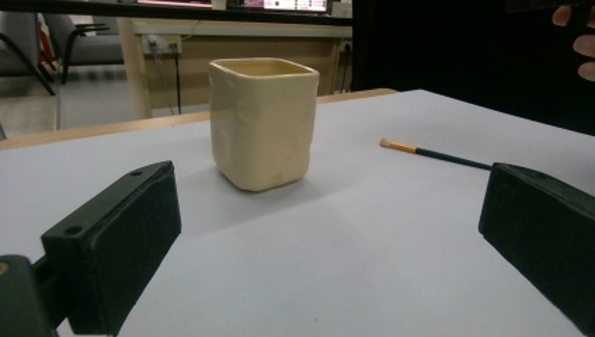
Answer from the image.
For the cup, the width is 10cm.
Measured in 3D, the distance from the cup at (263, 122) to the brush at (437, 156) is 26cm.
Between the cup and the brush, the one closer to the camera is the cup.
